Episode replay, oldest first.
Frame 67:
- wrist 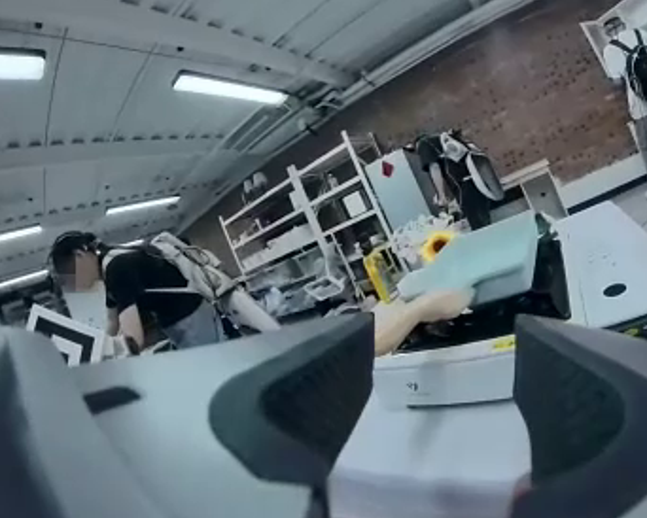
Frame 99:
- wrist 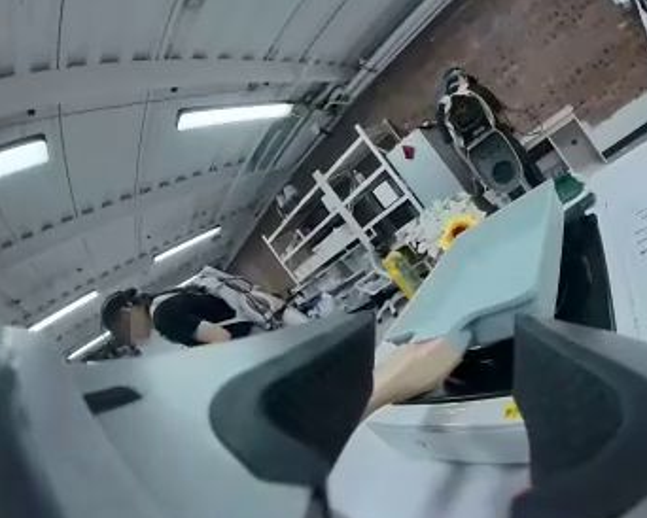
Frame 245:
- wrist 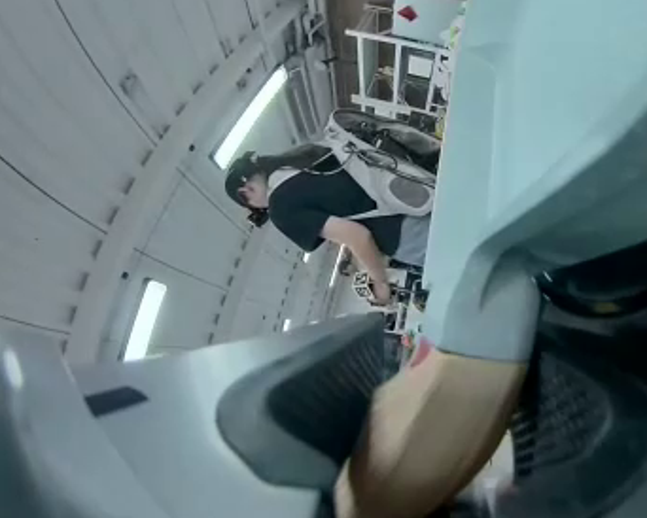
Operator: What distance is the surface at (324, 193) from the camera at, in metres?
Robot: 0.97 m
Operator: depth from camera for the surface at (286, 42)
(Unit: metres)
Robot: 3.06 m
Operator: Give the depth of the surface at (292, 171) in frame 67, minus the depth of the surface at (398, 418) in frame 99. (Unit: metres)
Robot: 3.54 m
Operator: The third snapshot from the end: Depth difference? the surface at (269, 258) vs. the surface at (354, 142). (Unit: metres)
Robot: 1.19 m
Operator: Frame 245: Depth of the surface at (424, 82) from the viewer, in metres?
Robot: 2.83 m
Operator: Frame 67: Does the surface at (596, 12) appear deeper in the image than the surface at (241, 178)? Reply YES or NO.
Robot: NO
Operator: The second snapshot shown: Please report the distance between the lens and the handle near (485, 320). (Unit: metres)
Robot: 0.17 m
